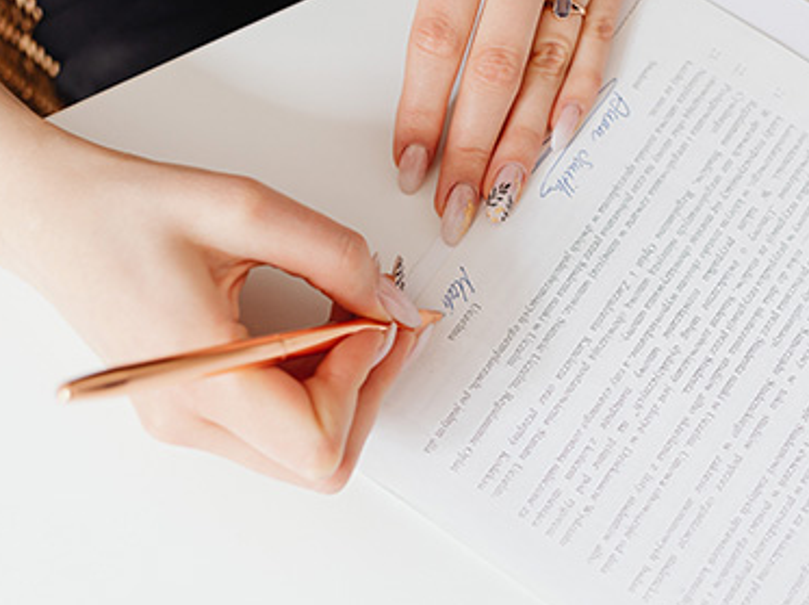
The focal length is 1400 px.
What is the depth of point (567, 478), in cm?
55.6
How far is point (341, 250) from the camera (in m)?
0.52
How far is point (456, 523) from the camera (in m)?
0.55
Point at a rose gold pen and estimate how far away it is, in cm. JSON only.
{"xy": [224, 358], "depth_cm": 47.7}
